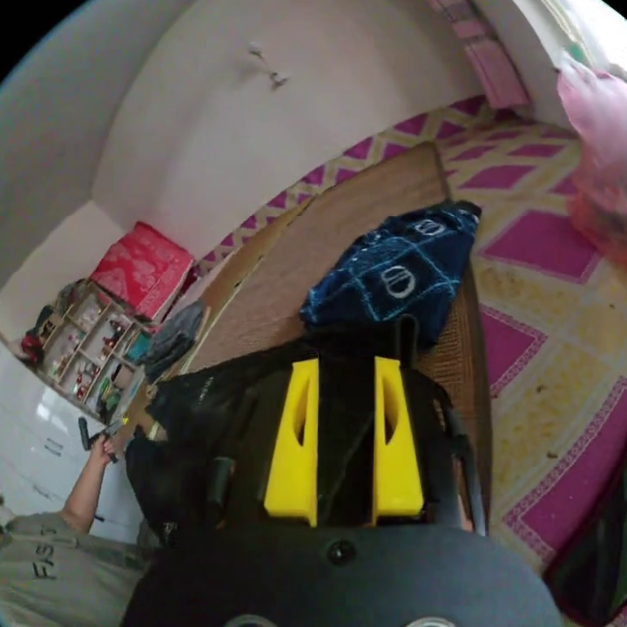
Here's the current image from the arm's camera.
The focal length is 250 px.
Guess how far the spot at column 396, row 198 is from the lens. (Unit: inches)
around 34.1 inches

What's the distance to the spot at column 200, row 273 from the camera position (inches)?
around 137.1 inches

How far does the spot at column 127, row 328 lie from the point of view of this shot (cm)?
around 289.6 centimeters

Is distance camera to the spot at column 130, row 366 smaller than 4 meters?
yes

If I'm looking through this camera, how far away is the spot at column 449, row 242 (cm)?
around 40.4 centimeters

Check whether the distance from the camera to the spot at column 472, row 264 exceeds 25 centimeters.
yes

